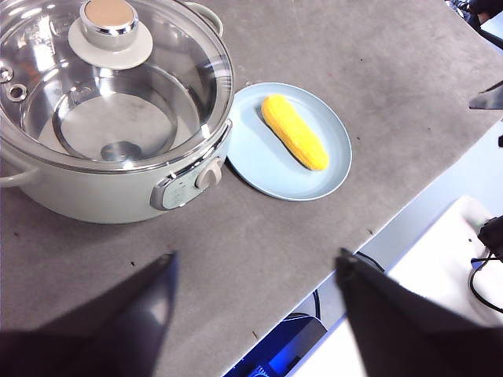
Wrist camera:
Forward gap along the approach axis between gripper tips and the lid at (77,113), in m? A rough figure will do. 0.32m.
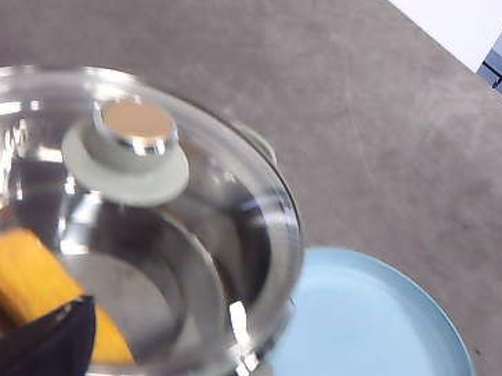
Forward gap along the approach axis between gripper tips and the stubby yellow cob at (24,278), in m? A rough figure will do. 0.21m.
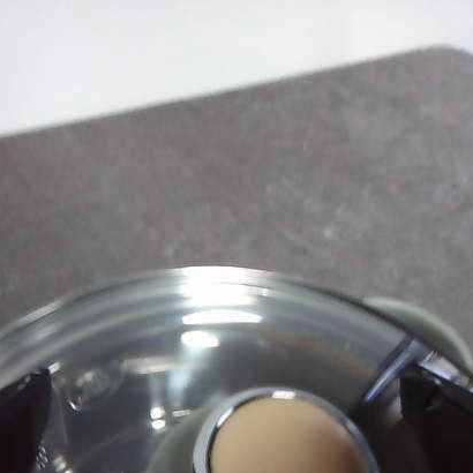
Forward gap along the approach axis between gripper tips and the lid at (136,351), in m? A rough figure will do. 0.10m.
